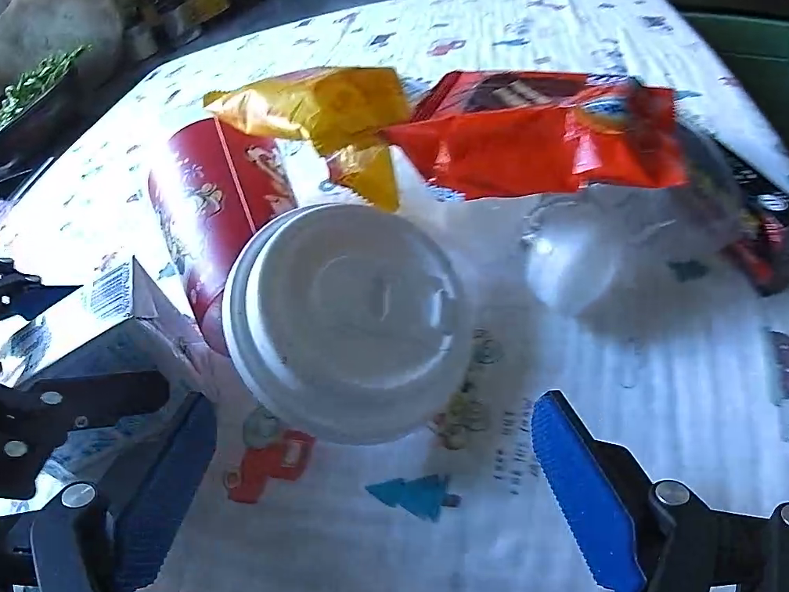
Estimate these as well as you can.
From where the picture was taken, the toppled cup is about 16 cm away.
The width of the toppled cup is 9 cm.
